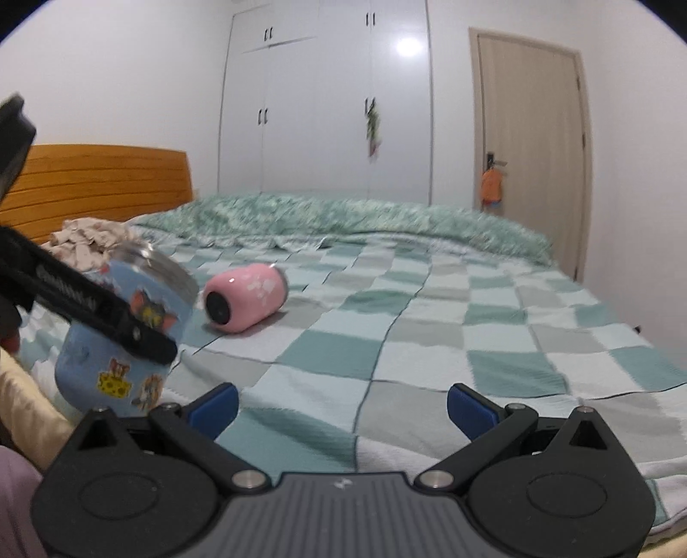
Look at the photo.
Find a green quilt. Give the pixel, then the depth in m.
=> (344, 215), 1.09 m
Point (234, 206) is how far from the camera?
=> roughly 1.28 m
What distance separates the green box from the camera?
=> I can't spot any green box.
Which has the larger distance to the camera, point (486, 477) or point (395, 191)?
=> point (395, 191)
